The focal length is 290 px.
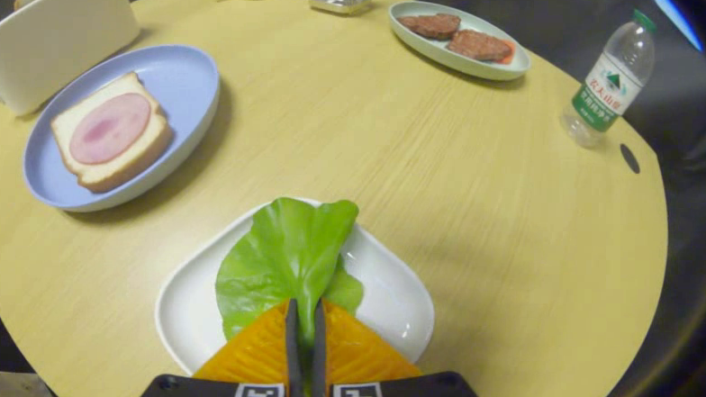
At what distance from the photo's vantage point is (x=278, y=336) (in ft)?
0.346

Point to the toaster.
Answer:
[56, 37]

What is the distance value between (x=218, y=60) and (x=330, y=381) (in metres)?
0.349

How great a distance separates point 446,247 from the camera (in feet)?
0.640

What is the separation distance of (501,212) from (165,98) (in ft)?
1.032

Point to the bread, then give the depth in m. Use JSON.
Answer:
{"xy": [110, 132], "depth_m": 0.172}

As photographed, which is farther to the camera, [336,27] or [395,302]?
[336,27]

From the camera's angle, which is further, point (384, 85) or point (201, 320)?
point (384, 85)

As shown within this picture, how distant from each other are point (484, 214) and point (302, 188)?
139mm

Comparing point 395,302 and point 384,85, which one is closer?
point 395,302

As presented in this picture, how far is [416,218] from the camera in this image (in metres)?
0.204

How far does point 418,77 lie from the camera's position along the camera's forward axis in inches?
11.43

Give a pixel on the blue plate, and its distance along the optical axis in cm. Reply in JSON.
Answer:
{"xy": [177, 82], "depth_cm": 23.1}

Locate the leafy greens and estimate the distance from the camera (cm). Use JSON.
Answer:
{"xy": [283, 257], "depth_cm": 14.5}

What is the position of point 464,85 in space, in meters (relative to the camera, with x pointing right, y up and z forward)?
(0.130, 0.145, 0.297)

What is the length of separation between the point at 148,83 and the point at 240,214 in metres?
0.201

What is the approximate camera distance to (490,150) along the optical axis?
24.8 cm

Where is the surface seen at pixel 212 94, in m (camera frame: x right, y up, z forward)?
(-0.108, 0.094, 0.200)

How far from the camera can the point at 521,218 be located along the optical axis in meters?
0.214

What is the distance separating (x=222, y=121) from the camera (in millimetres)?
231

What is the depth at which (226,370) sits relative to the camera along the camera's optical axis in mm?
77

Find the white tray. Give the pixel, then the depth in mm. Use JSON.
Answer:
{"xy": [398, 298], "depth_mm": 164}
